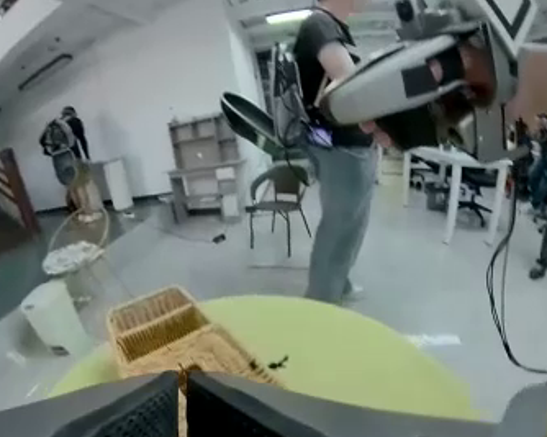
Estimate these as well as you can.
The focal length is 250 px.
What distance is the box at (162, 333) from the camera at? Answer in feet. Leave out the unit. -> 0.9
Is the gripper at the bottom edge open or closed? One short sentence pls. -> The dark jaws at the bottom edge look closed or nearly so.
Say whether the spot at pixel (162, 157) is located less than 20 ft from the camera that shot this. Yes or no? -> yes
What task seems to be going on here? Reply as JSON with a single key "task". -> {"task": "handling a wicker basket on a round green table"}
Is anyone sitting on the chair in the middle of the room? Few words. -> No, it's empty.
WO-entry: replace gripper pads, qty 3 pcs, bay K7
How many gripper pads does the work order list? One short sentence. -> The work order lists 3 pcs.
